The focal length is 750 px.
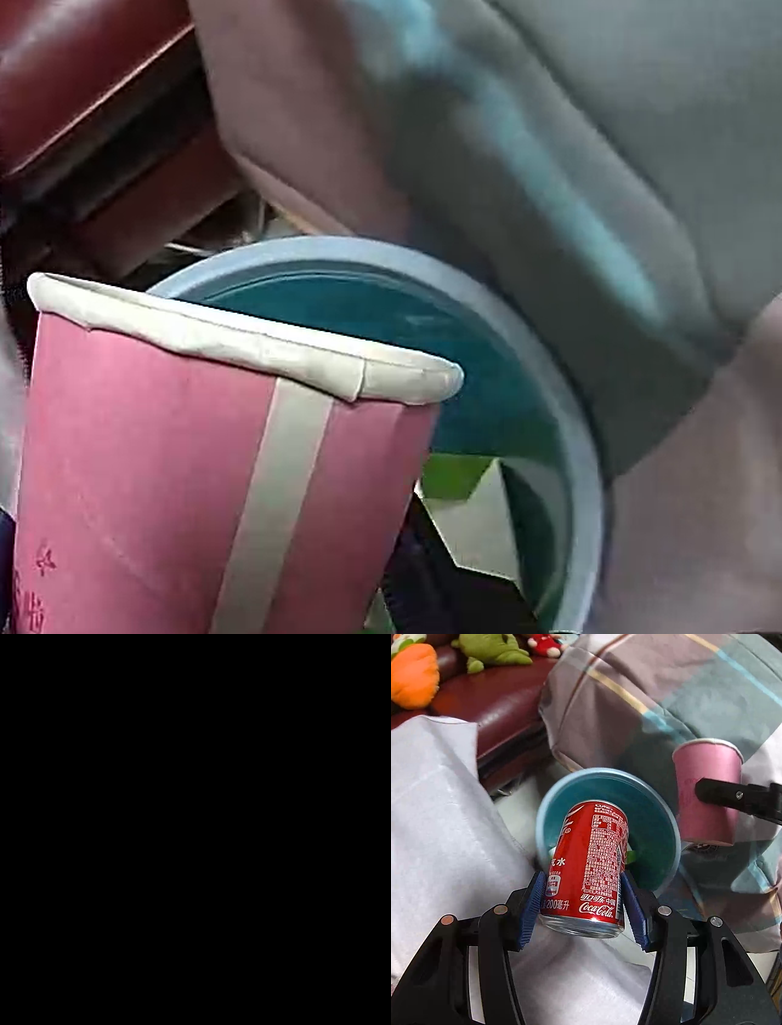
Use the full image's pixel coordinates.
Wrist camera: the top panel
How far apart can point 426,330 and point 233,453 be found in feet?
0.78

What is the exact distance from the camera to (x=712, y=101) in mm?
118

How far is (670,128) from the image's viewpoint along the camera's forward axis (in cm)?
12.9

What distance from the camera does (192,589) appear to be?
8.3cm

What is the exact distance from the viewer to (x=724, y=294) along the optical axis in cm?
12.4

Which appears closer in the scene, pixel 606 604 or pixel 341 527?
pixel 341 527

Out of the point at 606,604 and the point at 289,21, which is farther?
the point at 289,21

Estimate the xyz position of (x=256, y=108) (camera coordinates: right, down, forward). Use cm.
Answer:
(-6.3, -10.3, 35.5)

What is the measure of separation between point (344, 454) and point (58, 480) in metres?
0.04

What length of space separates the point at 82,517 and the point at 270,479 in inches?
0.98

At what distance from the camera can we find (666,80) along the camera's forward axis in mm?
126

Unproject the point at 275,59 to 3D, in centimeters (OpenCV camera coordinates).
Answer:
(-4.8, -11.6, 31.9)

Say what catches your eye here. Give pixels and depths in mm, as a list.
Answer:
- bin [563, 417]: 253 mm
- pink paper cup [198, 575]: 83 mm

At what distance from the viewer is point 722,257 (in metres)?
0.12

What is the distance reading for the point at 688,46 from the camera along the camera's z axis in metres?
0.12

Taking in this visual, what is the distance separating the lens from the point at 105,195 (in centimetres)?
60.5

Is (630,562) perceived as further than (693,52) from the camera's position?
Yes

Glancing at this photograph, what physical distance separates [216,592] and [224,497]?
13 mm
